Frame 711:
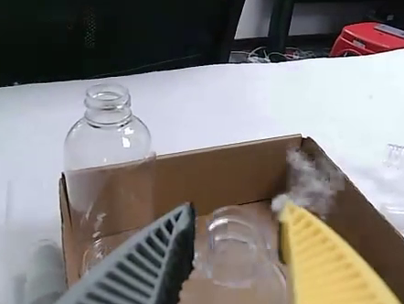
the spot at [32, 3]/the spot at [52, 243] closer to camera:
spot at [52, 243]
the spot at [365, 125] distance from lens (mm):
387
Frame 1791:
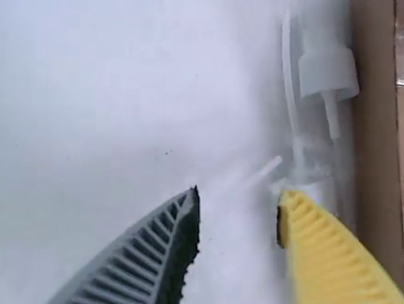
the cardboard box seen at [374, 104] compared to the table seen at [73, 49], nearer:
cardboard box
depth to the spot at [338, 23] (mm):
160
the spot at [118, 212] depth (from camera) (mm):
172
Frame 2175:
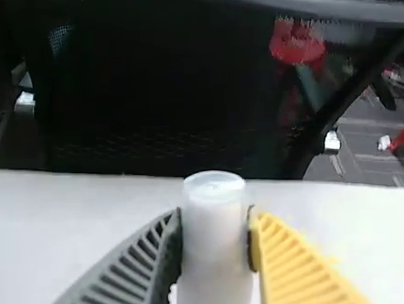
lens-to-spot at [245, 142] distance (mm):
658
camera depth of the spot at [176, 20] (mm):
482
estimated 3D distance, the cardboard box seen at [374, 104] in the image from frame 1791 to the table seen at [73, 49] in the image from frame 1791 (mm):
124
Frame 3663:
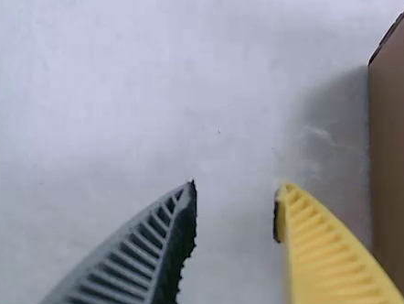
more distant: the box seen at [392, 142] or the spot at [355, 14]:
spot at [355, 14]
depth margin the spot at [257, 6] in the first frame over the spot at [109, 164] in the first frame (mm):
1914
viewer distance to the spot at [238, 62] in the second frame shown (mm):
174
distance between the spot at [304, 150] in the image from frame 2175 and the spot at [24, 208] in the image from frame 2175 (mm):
449
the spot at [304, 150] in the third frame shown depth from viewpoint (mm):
675
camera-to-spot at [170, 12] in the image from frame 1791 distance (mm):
177
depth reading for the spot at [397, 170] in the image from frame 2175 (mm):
1606
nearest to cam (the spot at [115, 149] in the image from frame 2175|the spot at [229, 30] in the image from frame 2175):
spot at [229, 30] in the image from frame 2175
